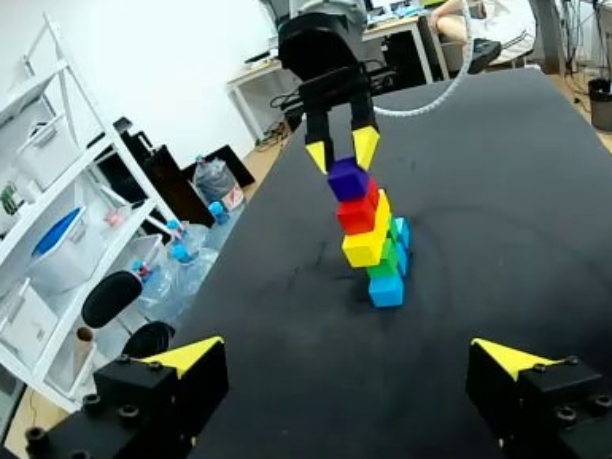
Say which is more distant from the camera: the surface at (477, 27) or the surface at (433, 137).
surface at (477, 27)
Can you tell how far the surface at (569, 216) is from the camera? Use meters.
0.320
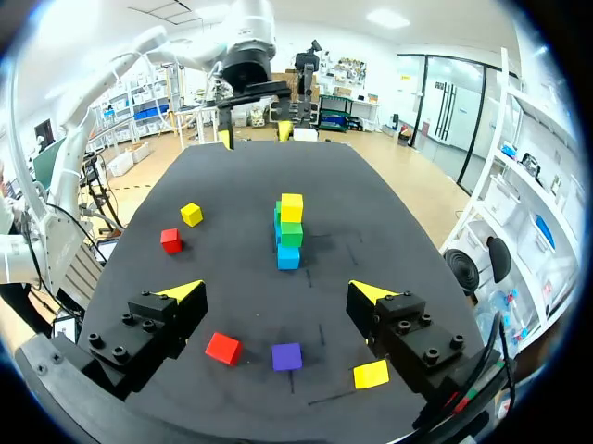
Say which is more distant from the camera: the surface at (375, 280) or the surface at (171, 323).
surface at (375, 280)
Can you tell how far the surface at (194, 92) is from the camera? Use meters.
1.744
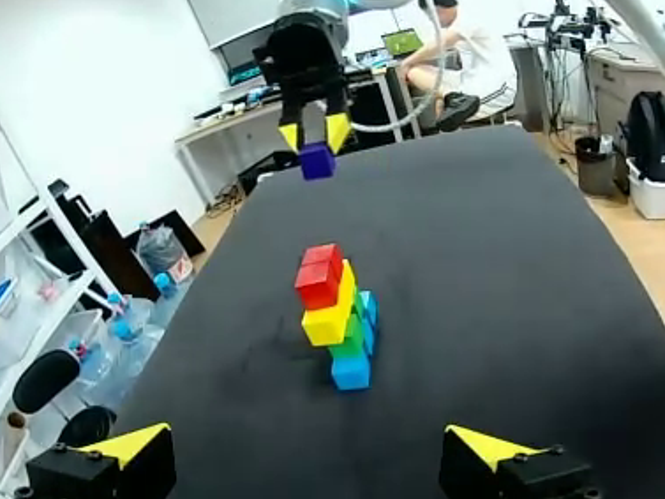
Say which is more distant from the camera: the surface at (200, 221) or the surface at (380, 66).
surface at (200, 221)
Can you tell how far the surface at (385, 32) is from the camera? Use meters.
2.779
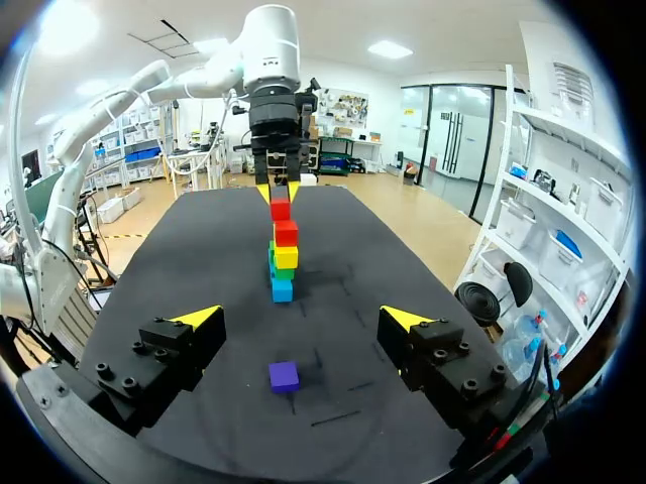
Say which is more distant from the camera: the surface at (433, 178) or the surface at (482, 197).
surface at (433, 178)
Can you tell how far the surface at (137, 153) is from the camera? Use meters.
3.061
